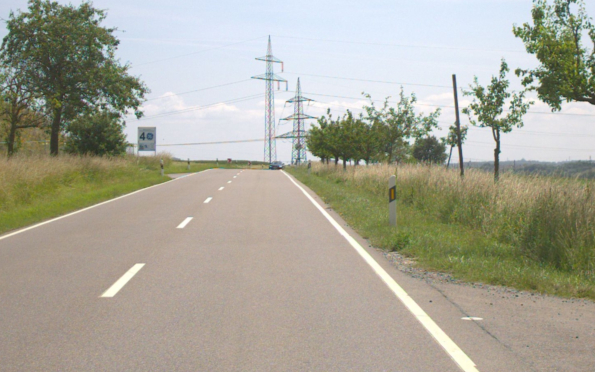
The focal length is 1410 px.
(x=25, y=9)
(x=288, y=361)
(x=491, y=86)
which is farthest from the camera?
(x=25, y=9)

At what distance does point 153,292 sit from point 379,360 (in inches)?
198

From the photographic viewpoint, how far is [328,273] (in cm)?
1733

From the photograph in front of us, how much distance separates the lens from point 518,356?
10.6 meters

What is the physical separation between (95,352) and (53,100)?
4056cm

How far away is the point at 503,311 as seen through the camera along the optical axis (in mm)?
13561

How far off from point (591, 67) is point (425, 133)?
41.2 meters

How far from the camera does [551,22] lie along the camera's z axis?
21.0 m

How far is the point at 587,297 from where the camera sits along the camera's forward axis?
15.6 meters

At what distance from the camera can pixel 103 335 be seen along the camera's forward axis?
11480 mm

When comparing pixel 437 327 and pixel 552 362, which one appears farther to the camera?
pixel 437 327

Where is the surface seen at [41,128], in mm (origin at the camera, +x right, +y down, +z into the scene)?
(-9280, -2079, 51007)

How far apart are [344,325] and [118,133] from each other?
60.4 m

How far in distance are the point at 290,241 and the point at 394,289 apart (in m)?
7.54

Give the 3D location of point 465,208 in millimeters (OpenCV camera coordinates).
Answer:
(3516, 457, 29691)

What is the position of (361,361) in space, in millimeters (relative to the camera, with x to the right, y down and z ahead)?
(465, 1256, 10225)

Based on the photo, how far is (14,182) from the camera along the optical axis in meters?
37.2

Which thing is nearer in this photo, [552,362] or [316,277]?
[552,362]

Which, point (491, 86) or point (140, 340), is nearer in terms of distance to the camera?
point (140, 340)

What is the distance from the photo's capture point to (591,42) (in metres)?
21.5

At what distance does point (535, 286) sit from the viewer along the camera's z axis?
16.3 m

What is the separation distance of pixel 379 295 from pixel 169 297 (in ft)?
7.12

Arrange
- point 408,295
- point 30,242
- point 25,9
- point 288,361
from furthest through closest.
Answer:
point 25,9, point 30,242, point 408,295, point 288,361
